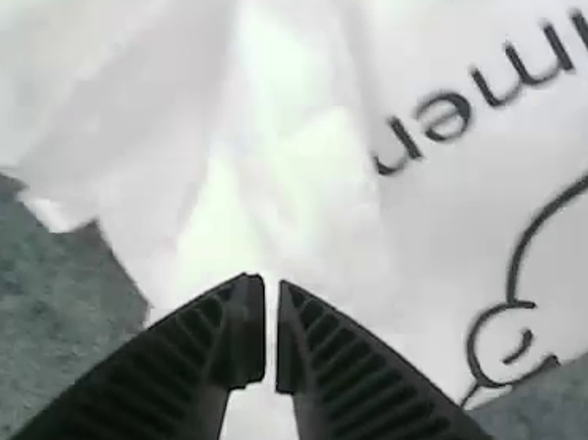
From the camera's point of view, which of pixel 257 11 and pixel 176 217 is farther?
pixel 176 217

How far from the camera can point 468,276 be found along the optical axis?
0.199 m

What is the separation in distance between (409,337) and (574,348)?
0.163ft

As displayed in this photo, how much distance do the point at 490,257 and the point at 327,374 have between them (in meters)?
0.103

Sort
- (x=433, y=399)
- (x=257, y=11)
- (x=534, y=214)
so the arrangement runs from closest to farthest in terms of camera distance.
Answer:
(x=433, y=399) → (x=257, y=11) → (x=534, y=214)

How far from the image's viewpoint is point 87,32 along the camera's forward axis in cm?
16.7

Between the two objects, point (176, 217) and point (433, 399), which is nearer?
point (433, 399)

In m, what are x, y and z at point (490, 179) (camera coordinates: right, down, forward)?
(0.052, -0.011, 0.186)

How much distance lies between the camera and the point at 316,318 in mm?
123

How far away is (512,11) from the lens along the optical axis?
165 mm

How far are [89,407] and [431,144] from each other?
0.374 ft

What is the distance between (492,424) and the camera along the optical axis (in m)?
0.226

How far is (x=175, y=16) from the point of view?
0.541ft

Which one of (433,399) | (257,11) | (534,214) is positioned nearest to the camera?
(433,399)

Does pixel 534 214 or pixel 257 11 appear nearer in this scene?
pixel 257 11

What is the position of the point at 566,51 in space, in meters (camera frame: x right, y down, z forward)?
(0.066, -0.041, 0.169)

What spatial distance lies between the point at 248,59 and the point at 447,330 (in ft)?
0.319

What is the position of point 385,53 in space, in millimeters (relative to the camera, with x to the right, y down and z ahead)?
(22, -41, 171)

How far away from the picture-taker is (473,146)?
181 millimetres

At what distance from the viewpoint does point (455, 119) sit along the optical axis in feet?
0.583

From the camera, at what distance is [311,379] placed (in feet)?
0.346

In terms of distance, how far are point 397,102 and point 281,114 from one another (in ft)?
0.095

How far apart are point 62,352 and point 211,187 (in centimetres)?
7.3
